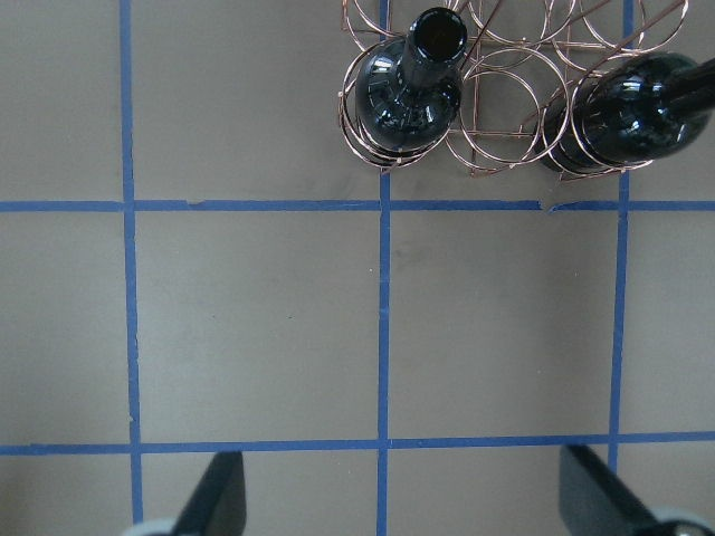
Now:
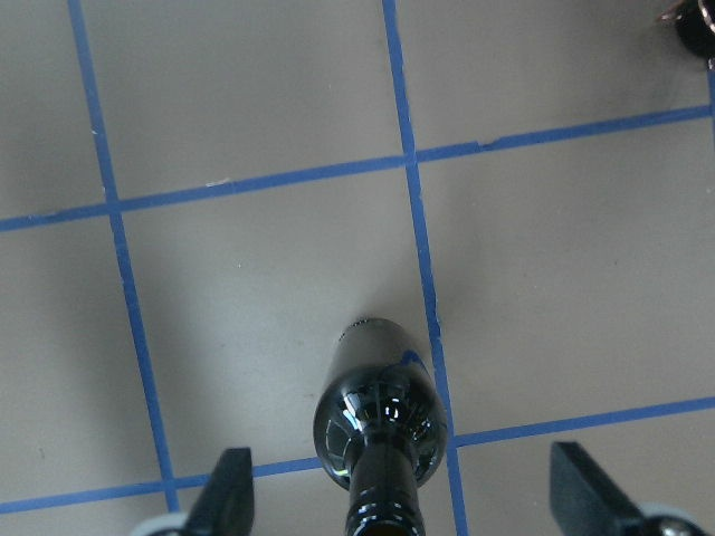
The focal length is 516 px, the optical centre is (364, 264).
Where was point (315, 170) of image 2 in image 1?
[47, 202]
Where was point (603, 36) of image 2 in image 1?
[299, 133]
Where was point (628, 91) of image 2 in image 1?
[314, 180]
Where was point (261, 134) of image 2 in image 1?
[5, 166]
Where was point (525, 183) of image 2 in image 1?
[222, 241]
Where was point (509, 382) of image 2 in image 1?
[192, 403]
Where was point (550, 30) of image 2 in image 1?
[256, 121]
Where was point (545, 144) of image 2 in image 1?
[242, 212]
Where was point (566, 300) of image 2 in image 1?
[247, 342]
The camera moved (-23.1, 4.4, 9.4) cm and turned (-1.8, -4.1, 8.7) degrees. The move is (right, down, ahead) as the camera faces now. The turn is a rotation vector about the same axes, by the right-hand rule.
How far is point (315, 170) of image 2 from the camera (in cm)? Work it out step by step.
Match in image 1: (47, 202)
Lens distortion: small
Corrected for the turn = (47, 202) rotated by (1.8, 4.1, -8.7) degrees = (88, 233)
Shift in x = 88 - 315 = -227 px
Pixels from centre = 88 - 364 = -276 px
Depth = (focal length · move right - pixels from centre · move ahead) / shift = (516 · (-23.1) - (-276) · 9.4) / (-227) = (-11919.6 - (-2594.4)) / (-227) = -9325.2 / (-227) = 41.1 cm
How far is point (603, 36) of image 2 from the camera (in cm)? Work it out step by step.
Match in image 1: (299, 133)
Lens distortion: small
Corrected for the turn = (299, 133) rotated by (1.8, 4.1, -8.7) degrees = (315, 125)
Shift in x = 315 - 603 = -288 px
Pixels from centre = 315 - 364 = -49 px
Depth = (focal length · move right - pixels from centre · move ahead) / shift = (516 · (-23.1) - (-49) · 9.4) / (-288) = (-11919.6 - (-460.6)) / (-288) = -11459 / (-288) = 39.8 cm
